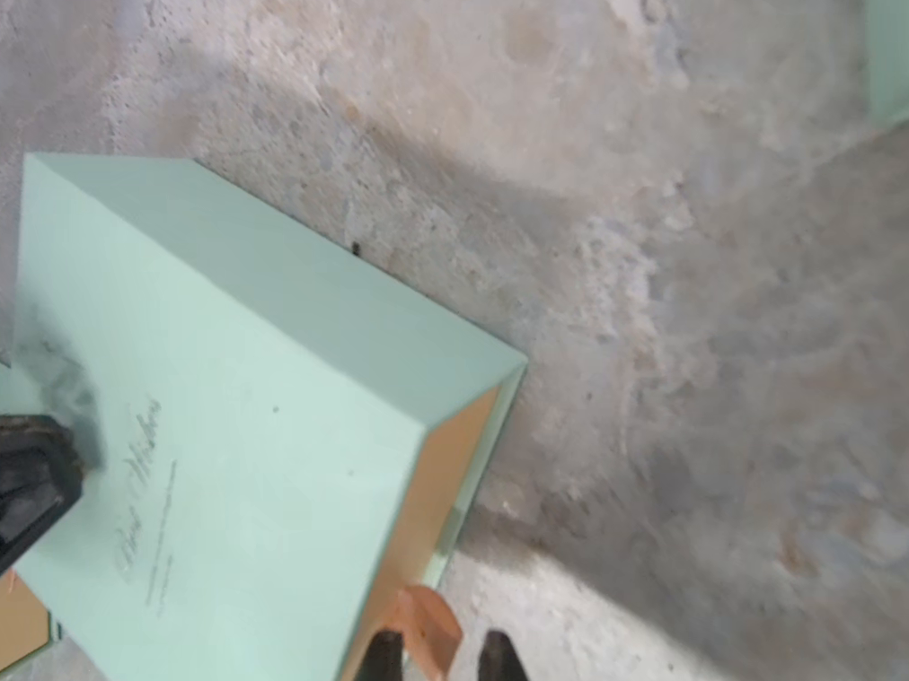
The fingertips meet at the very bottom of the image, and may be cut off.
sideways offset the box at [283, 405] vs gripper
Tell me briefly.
Something like 1.0 inches left.

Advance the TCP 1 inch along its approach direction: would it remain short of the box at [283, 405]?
No

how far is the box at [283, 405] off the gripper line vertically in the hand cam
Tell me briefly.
Go 1.5 inches up.

